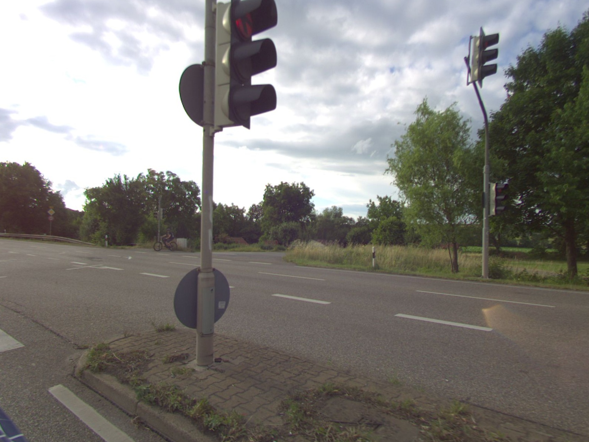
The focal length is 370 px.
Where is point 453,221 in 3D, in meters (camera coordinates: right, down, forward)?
(8.27, 0.01, 19.62)

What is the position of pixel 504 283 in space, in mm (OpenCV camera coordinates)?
(6888, 1992, 12461)

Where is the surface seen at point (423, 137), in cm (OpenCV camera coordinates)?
(635, -400, 1861)

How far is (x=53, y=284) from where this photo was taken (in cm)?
926

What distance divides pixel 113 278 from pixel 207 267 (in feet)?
16.0

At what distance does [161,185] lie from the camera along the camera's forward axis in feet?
187

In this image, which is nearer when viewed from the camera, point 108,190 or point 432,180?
point 432,180

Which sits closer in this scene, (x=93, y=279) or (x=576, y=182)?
(x=93, y=279)

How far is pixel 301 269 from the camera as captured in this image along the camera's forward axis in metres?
16.4

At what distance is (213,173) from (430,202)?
53.3 feet

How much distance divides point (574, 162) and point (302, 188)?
188 ft

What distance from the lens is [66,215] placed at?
7275 cm

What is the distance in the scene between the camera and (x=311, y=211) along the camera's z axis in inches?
2734

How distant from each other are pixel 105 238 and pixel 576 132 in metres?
39.4

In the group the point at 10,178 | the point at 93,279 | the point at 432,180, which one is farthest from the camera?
the point at 10,178

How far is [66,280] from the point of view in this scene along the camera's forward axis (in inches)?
395

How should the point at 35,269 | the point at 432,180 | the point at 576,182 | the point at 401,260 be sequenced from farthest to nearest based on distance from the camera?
the point at 401,260 > the point at 432,180 > the point at 576,182 > the point at 35,269

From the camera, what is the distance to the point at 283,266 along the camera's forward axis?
17.2m

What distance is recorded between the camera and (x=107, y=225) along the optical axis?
39068 mm

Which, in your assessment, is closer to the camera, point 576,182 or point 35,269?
point 35,269

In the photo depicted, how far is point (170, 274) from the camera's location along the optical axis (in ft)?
39.9

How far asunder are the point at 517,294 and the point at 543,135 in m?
11.5

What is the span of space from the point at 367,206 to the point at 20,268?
6484 cm
